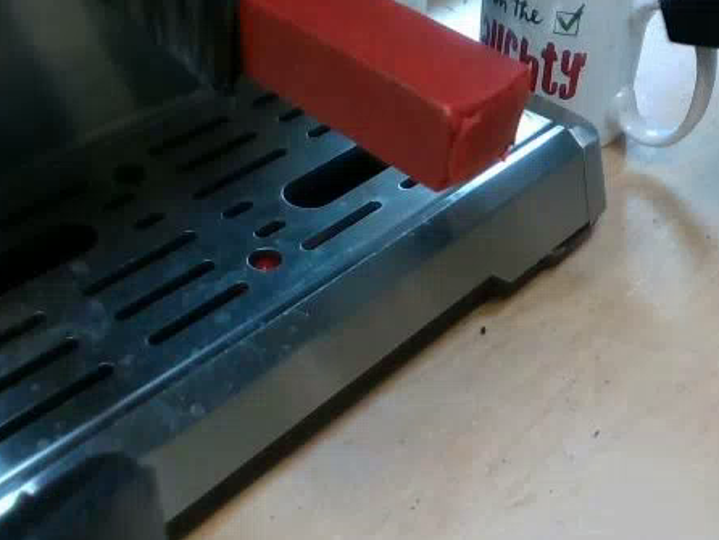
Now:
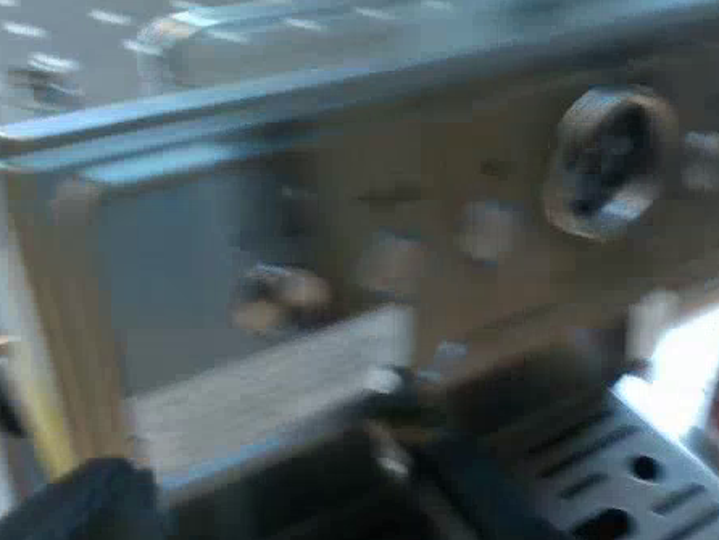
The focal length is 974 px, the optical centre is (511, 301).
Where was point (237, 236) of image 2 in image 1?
out of view
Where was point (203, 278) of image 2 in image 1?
out of view
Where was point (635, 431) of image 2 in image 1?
hidden
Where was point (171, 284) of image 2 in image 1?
out of view
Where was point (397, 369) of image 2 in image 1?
out of view
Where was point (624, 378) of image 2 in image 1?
hidden
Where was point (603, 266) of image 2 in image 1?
out of view
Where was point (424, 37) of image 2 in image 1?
out of view
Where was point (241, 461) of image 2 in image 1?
out of view
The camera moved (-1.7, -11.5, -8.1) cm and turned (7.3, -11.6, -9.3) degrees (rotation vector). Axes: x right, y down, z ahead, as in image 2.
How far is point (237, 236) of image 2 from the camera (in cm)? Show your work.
Same point in image 1: out of view, so can't triangulate
Depth by eye ≈ 20.2 cm
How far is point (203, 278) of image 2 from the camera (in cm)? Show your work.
Same point in image 1: out of view, so can't triangulate
Depth by eye ≈ 20.2 cm
